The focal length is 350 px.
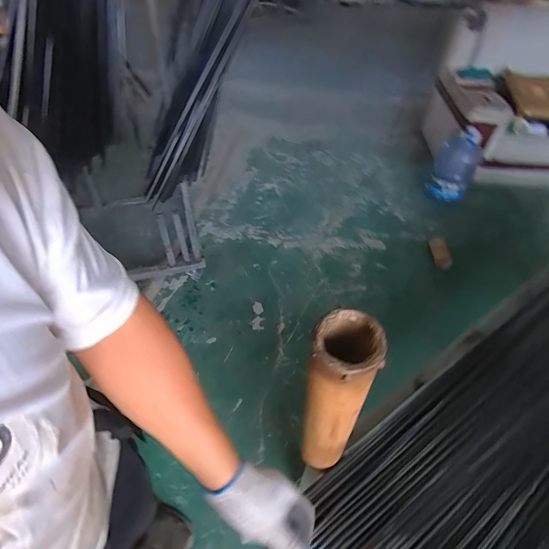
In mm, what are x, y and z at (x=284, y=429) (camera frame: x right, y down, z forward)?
(40, 603, 1363)

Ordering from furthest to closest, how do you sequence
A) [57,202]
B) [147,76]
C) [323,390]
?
[147,76], [323,390], [57,202]

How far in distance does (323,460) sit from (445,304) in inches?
49.80

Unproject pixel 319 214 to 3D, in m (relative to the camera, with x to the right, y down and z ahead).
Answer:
(0.279, -0.368, 2.169)

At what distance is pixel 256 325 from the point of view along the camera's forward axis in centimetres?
167.9

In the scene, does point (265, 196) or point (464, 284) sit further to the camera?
point (265, 196)

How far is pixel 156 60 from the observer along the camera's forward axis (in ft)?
5.304

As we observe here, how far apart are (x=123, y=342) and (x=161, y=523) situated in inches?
40.57

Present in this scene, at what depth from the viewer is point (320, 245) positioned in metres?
2.011

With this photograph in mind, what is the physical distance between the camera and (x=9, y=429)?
21.7 centimetres

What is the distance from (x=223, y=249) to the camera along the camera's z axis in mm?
1997

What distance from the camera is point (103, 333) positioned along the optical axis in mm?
363

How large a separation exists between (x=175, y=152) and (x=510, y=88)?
208.9 centimetres

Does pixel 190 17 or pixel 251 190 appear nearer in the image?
pixel 190 17

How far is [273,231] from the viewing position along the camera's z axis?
211.1 centimetres

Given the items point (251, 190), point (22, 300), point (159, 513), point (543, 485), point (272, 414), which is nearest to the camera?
point (22, 300)

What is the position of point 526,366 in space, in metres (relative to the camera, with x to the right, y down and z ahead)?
(0.689, 0.252, 0.960)

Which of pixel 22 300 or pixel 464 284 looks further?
pixel 464 284

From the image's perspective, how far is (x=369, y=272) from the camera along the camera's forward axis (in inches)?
74.31

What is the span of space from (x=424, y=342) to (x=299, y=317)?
58.1cm

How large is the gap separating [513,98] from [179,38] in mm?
1949

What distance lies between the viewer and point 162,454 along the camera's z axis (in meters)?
1.262
